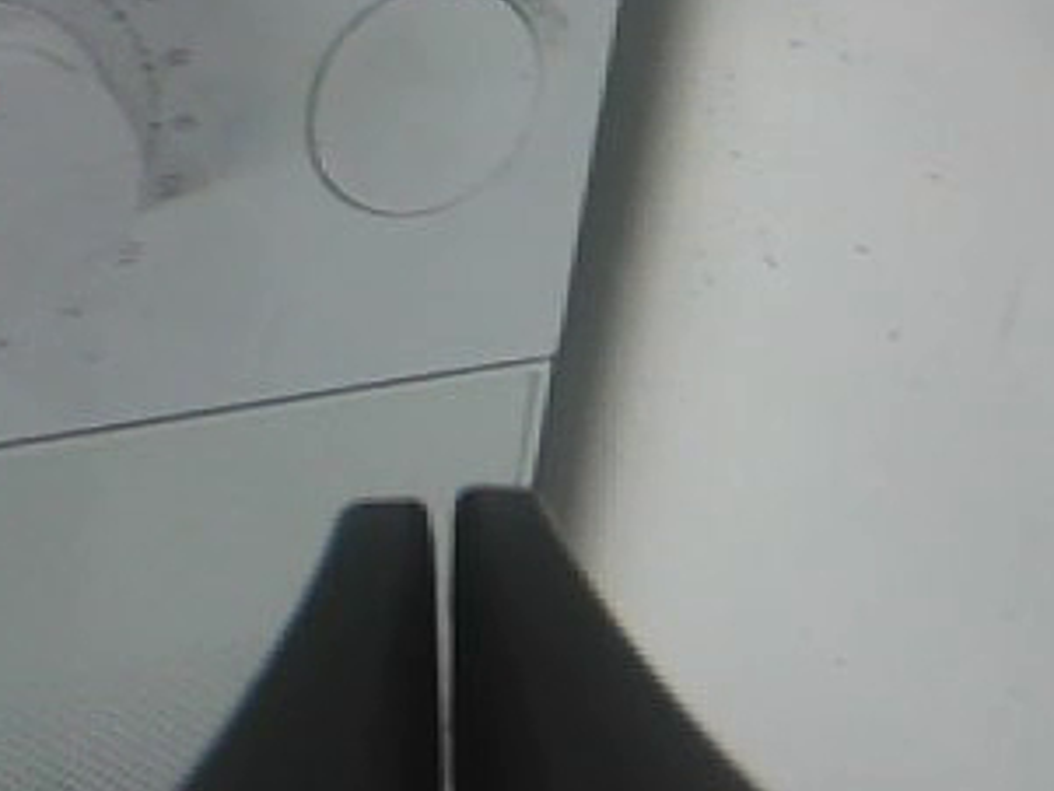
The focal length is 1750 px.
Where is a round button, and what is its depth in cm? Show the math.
Position in the image: (425, 96)
Endpoints: (332, 189), (513, 8)
Apparent span = sqrt((513 - 332)^2 + (189 - 8)^2) = 256 px
True span ≈ 3.5 cm
Distance = focal length * true span / apparent span = 1750 * 3.5 / 256 = 23.9 cm
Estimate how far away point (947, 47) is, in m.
0.214
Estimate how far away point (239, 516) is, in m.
0.258
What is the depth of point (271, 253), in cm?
24.0
